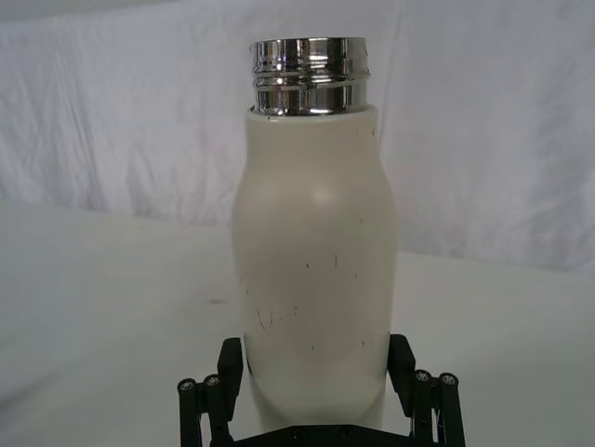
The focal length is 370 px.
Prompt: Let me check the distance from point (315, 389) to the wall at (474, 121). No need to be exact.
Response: roughly 40 centimeters

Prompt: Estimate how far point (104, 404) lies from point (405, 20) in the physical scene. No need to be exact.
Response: roughly 48 centimeters

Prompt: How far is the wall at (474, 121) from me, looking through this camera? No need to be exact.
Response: roughly 43 centimeters

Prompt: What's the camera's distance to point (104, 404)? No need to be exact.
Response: roughly 27 centimeters

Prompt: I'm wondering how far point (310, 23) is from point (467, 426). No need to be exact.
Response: roughly 45 centimeters

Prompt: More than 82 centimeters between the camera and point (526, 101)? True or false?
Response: false

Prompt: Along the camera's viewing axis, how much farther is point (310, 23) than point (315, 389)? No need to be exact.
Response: roughly 31 centimeters

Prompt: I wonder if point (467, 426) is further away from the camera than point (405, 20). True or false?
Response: false

